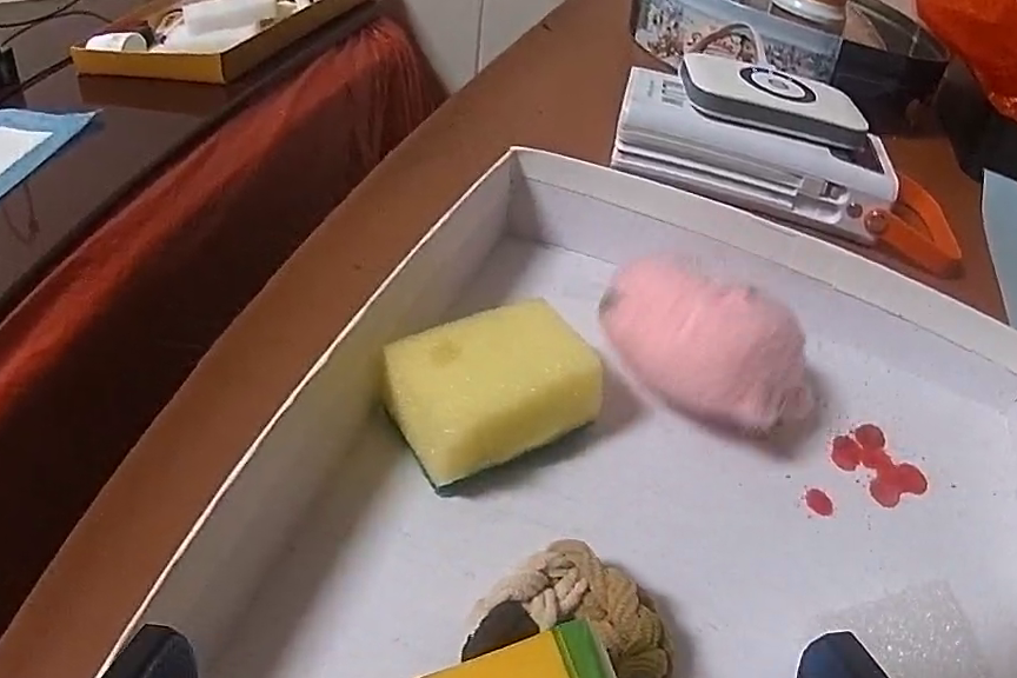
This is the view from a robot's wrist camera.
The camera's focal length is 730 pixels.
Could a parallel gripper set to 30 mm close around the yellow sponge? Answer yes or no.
no
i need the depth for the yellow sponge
208 mm
